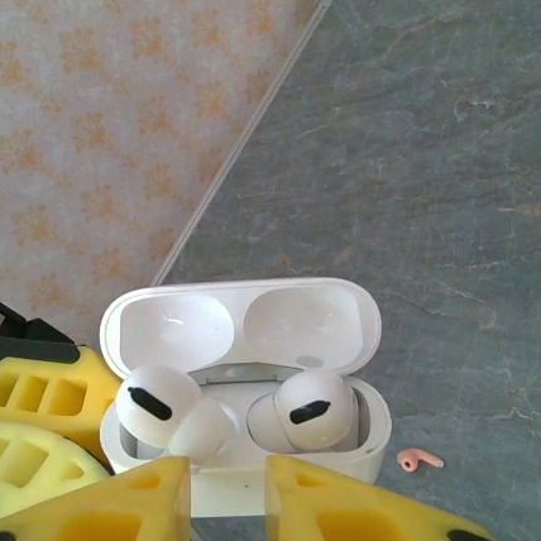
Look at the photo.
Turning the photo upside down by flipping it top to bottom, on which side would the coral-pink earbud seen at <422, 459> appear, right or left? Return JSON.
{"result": "right"}
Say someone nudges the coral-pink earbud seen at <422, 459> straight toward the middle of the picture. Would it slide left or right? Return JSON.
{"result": "left"}
